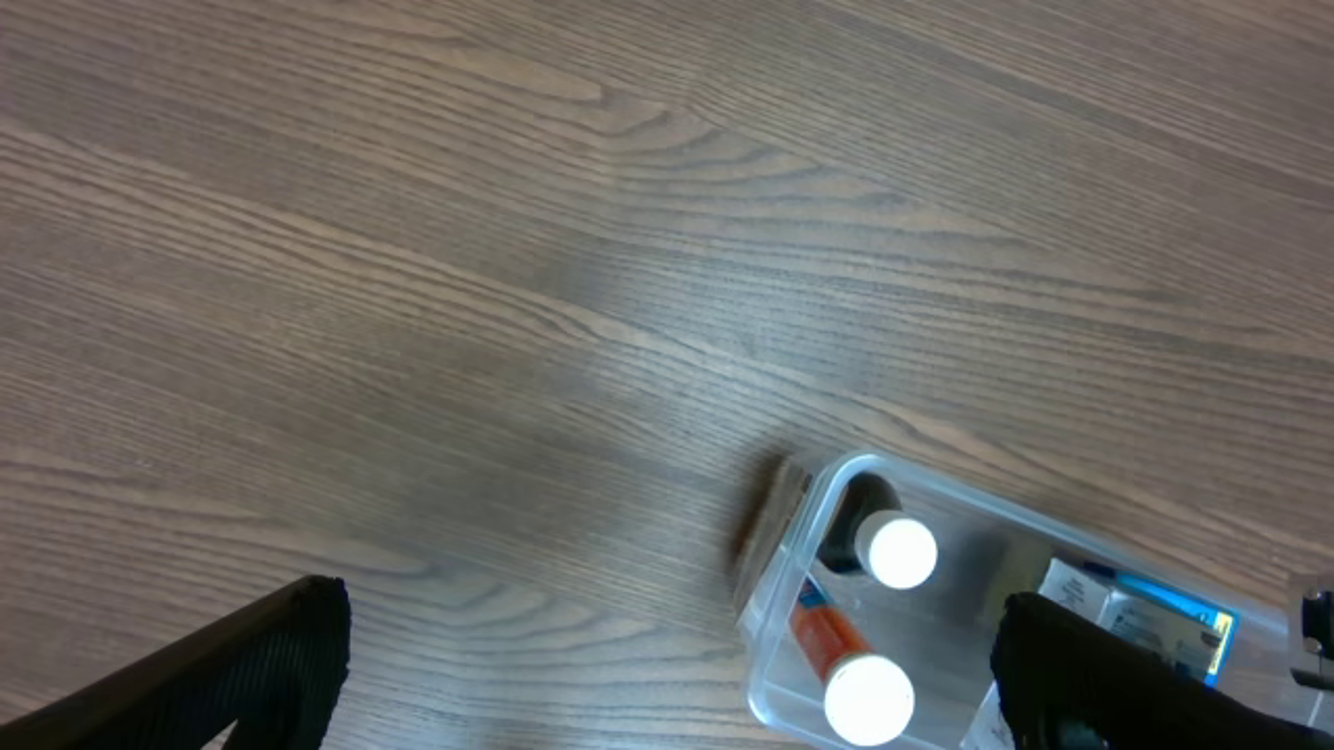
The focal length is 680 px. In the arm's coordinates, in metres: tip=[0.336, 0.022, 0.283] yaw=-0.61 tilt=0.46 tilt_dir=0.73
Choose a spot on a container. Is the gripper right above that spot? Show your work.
Container: at (928, 623)
Going straight down, the gripper lands at: (609, 433)
Offset right in the picture ≈ 0.192 m
Offset up in the picture ≈ -0.115 m
Picture right, in the arm's axes = (cos(yaw), sin(yaw)) = (cos(-0.61), sin(-0.61)) = (0.820, -0.573)
Picture up, in the arm's axes = (-sin(yaw), cos(yaw)) = (0.573, 0.820)
Move = offset right · picture right + offset up · picture up = 0.192 · (0.820, -0.573) + (-0.115) · (0.573, 0.820) = (0.092, -0.204) m
New position = tip + move = (0.336, 0.022) + (0.092, -0.204) = (0.428, -0.182) m
Length of the move = √(0.092² + (-0.204)²) = 0.224 m
Lined up (within 0.02 m)? 0.224 ≥ 0.02, so no
